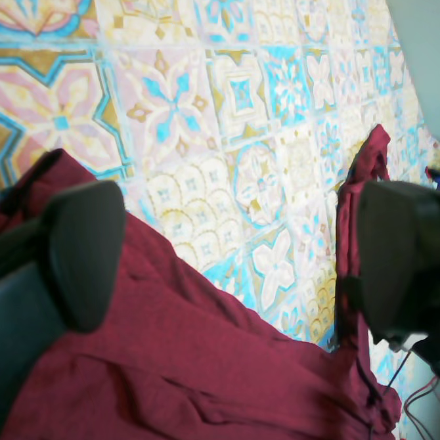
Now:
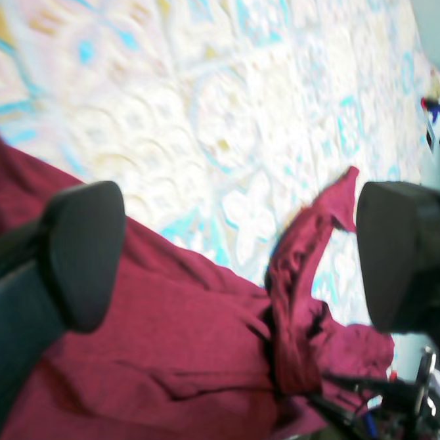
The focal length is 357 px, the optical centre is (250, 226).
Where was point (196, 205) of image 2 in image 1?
[232, 254]
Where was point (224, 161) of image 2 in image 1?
[256, 219]
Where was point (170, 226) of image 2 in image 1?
[211, 270]
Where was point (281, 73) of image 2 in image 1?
[303, 147]
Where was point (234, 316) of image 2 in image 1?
[258, 353]
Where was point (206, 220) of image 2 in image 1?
[239, 268]
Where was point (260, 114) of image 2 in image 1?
[285, 180]
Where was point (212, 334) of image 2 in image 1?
[240, 367]
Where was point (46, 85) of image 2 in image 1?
[135, 156]
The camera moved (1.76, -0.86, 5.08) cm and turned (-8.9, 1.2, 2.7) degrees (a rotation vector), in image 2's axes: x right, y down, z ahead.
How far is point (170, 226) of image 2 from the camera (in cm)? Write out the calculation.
Match in image 1: (211, 270)
Lens distortion: small
Corrected for the turn = (211, 270) rotated by (8.9, -1.2, -2.7) degrees = (205, 216)
Shift in x = 205 - 170 = 35 px
Pixels from centre = 205 - 250 = -45 px
Depth = (focal length · move right - pixels from centre · move ahead) / shift = (357 · 1.76 - (-45) · 5.08) / 35 = (628.32 - (-228.6)) / 35 = 856.92 / 35 = 24.5 cm
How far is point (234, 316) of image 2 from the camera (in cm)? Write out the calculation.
Match in image 1: (258, 353)
Lens distortion: small
Corrected for the turn = (258, 353) rotated by (8.9, -1.2, -2.7) degrees = (255, 293)
Shift in y = 293 - 316 = -23 px
Pixels from centre = 293 - 226 = 67 px
Depth = (focal length · move down - pixels from centre · move ahead) / shift = (357 · (-0.86) - 67 · 5.08) / (-23) = (-307.02 - 340.36) / (-23) = -647.38 / (-23) = 28.1 cm
